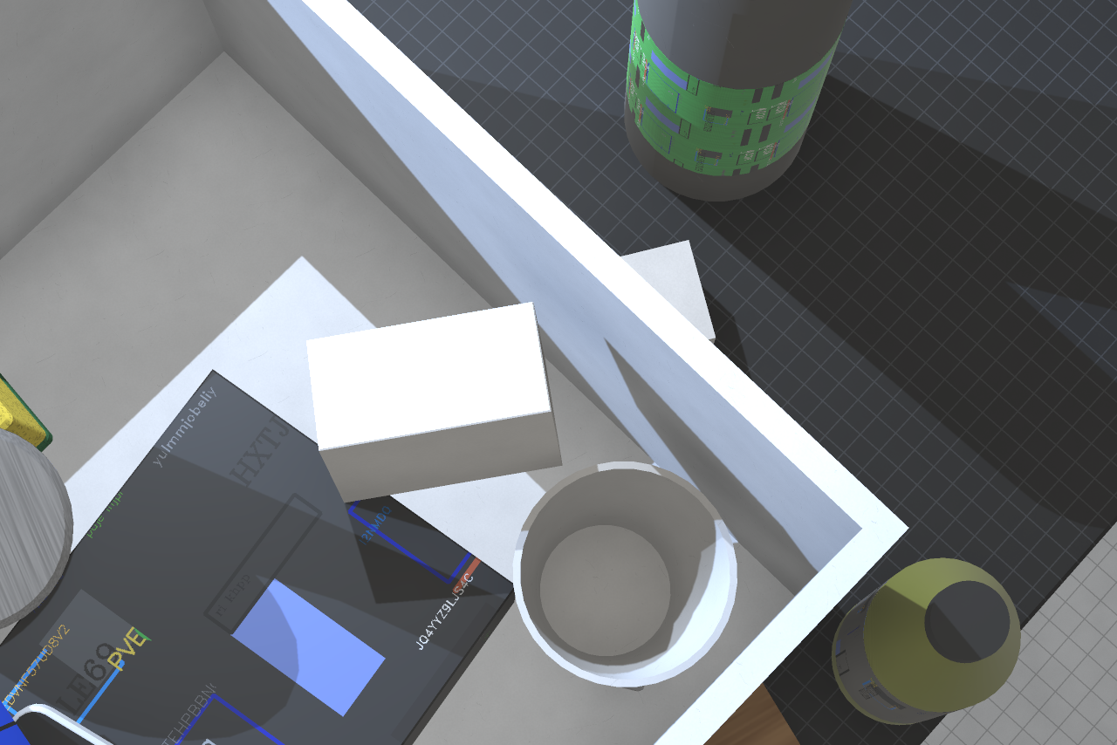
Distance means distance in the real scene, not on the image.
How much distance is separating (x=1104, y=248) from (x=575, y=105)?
10.27 inches

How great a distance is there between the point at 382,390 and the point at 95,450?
21.8 cm

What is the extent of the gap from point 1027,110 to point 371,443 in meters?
0.393

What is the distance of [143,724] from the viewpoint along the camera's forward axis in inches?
33.09

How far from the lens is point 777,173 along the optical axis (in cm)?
99.7

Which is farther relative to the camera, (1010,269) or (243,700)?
(1010,269)

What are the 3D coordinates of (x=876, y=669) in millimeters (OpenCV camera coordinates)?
(128, 119, 848)

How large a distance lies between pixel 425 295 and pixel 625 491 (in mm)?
166

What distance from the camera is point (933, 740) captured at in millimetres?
1556

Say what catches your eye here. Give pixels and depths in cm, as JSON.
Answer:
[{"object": "bottle", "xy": [927, 643], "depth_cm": 81.2}]

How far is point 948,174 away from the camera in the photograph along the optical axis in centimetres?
101.0

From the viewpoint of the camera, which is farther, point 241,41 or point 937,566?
point 241,41

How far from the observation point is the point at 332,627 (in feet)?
2.795

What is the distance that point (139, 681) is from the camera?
844 mm

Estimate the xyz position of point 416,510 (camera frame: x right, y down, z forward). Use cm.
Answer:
(-6.5, 6.4, 97.1)

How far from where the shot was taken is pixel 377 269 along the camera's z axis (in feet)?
3.267

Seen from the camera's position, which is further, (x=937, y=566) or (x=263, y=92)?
(x=263, y=92)

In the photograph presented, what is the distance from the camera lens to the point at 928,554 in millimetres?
970
